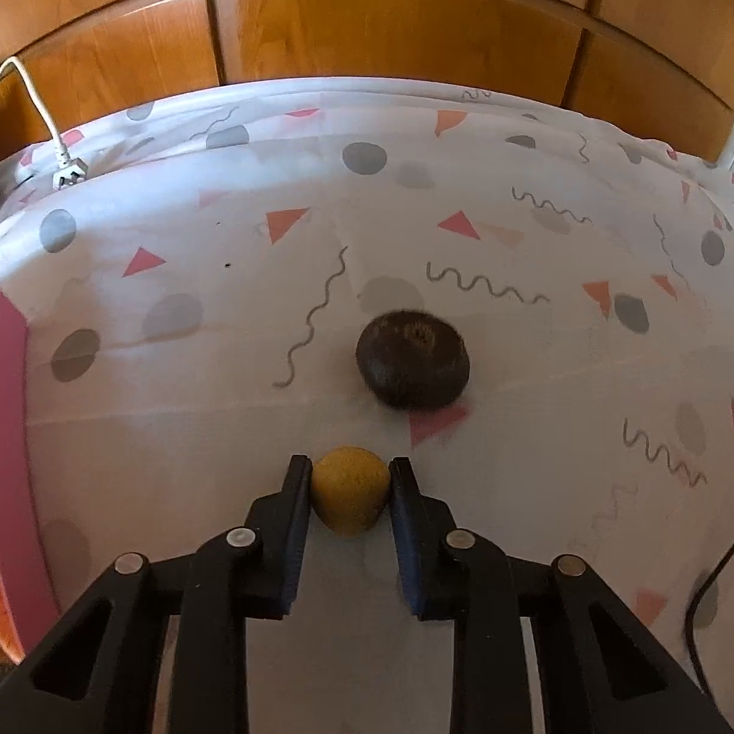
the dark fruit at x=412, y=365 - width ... 4.2 centimetres
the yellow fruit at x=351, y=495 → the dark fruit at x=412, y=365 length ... 5.1 centimetres
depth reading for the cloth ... 13.8 centimetres
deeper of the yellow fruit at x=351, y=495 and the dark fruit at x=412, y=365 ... the dark fruit
